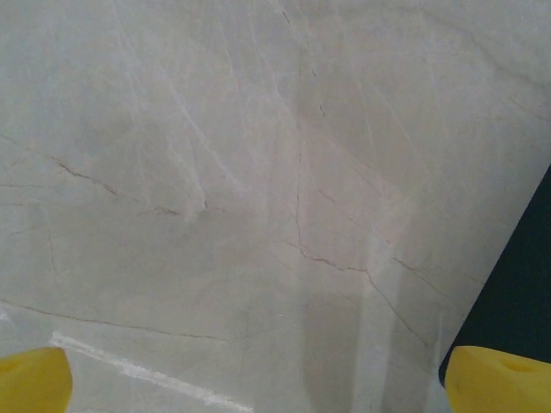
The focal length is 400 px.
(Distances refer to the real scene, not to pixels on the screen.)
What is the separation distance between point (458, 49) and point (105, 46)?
0.153 m

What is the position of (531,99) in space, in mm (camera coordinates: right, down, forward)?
(130, -54, 207)

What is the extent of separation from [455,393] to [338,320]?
3.83 inches

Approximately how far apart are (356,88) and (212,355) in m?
0.131

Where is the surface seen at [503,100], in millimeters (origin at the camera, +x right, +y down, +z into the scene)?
(112, -52, 201)

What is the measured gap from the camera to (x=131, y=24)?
13.8 cm

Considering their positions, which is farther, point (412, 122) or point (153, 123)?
point (412, 122)

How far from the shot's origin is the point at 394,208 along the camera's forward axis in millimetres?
188

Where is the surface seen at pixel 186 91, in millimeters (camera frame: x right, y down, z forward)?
(-34, -43, 148)

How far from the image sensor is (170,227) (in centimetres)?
15.3

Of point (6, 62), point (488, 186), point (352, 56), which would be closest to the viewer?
point (6, 62)

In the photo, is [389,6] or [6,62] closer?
[6,62]

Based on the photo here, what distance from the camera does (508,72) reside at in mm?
199

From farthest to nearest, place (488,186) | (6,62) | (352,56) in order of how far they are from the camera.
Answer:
(488,186), (352,56), (6,62)

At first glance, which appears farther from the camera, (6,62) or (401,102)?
(401,102)

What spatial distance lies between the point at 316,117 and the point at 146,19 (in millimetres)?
75

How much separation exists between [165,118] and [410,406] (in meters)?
0.193

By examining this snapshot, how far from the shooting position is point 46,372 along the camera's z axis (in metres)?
0.080

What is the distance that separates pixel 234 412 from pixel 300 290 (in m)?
0.064

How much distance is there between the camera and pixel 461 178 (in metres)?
0.199

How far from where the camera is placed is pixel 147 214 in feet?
0.490

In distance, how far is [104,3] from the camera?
0.134 metres

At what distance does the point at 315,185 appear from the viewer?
0.172 meters
